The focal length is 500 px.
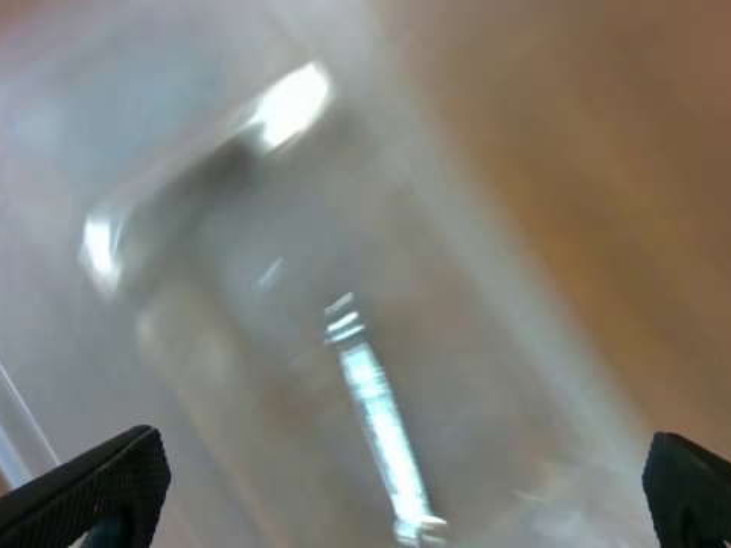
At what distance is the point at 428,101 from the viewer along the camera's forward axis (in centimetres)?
26.7

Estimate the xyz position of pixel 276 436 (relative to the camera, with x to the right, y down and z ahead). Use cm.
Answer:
(-4.7, 8.7, 26.8)

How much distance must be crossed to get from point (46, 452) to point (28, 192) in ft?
0.473

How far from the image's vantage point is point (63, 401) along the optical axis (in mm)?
282

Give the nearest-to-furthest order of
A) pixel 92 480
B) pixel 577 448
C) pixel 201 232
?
pixel 92 480 → pixel 577 448 → pixel 201 232

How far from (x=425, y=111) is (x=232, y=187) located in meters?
0.114

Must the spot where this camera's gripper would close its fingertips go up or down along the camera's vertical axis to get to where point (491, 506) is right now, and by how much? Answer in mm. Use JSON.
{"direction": "down", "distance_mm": 88}

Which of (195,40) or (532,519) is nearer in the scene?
(532,519)

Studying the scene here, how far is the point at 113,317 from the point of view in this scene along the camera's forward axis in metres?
0.281

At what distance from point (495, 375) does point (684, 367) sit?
0.328 ft

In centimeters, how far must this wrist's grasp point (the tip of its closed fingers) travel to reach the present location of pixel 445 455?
17.8

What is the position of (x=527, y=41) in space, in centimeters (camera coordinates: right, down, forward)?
(8.9, -12.8, 26.3)

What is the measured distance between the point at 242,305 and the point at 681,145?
9.94 inches

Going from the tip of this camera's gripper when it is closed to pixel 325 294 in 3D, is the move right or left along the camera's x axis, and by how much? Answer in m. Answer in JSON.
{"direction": "left", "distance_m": 0.029}

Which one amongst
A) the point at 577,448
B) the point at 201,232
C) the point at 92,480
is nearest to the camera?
the point at 92,480

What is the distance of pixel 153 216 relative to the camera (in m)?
0.281

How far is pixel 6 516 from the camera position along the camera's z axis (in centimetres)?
6.4

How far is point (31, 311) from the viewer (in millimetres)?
286

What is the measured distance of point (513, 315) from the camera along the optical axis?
258 millimetres

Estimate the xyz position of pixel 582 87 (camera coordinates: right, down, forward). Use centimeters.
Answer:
(11.8, -10.2, 25.9)

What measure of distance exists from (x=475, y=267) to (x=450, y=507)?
0.419 feet

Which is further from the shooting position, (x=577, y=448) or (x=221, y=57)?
(x=221, y=57)

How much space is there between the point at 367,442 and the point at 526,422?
0.277ft

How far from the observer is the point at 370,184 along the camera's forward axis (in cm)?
26.9

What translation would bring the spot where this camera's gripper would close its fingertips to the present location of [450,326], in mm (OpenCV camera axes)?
(38, -7, 166)

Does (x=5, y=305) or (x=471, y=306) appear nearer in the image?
(x=471, y=306)

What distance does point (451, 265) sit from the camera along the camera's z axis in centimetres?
26.2
